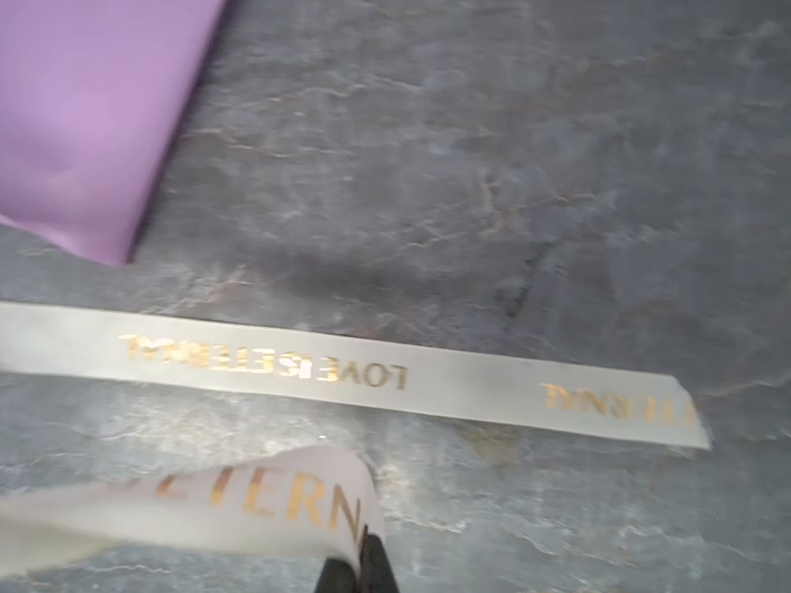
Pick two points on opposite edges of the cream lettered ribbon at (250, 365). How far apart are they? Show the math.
Physical size ≈ 2.5 cm
Opposite edges: (248, 392), (255, 326)
Apparent size = √((255 − 248)² + (392 − 326)²) = 66 px
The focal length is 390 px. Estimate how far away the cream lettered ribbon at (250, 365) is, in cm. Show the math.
Depth = focal length × physical size / apparent size = 390 × 2.5 / 66 = 14.8 cm
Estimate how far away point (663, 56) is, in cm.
13.8
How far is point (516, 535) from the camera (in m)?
0.163
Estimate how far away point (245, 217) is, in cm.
15.0
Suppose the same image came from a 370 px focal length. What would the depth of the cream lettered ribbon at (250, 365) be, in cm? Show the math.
Depth = focal length × physical size / apparent size = 370 × 2.5 / 66 = 14.0 cm
